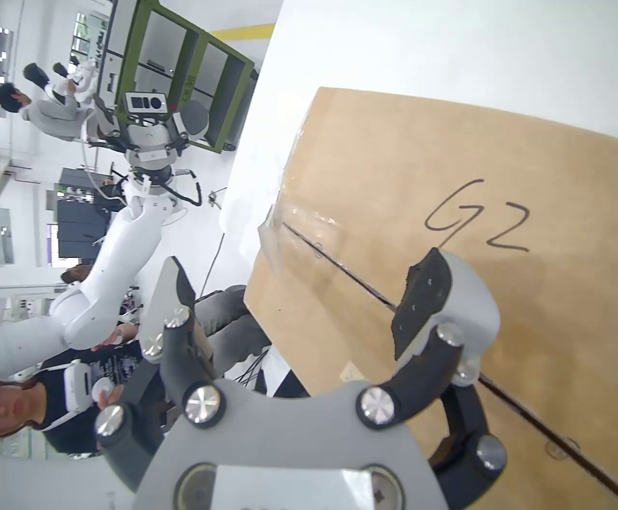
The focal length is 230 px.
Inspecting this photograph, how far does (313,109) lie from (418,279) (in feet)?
0.57

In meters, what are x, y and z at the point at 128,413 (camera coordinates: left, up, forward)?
(0.050, -0.049, 0.062)

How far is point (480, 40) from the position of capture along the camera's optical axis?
0.761 ft

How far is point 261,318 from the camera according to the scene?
25.3 cm

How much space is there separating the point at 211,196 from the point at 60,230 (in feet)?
14.88

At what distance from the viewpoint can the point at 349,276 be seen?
173 mm

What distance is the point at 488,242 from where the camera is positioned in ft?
0.37

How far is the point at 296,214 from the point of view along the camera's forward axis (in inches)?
8.29

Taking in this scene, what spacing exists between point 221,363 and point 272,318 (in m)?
0.80

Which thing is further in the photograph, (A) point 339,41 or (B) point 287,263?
(A) point 339,41

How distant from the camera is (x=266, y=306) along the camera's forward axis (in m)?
0.25

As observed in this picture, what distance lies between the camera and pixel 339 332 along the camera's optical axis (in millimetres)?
181

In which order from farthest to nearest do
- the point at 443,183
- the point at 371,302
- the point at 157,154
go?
the point at 157,154 → the point at 371,302 → the point at 443,183

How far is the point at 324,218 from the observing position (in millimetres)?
187

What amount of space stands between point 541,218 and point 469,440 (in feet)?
0.33

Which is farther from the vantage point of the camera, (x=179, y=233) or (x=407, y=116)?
(x=179, y=233)

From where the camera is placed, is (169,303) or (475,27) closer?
(169,303)

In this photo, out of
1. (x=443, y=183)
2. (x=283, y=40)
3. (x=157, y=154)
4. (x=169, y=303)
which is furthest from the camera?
(x=283, y=40)

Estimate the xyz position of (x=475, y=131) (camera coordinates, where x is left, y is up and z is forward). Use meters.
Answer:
(-0.093, 0.061, 0.116)

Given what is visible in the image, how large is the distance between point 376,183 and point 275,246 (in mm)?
118

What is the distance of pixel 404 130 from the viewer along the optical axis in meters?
0.14

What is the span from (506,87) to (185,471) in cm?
36.7

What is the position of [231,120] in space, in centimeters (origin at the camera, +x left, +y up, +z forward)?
(47.8, 85.6, 156.7)
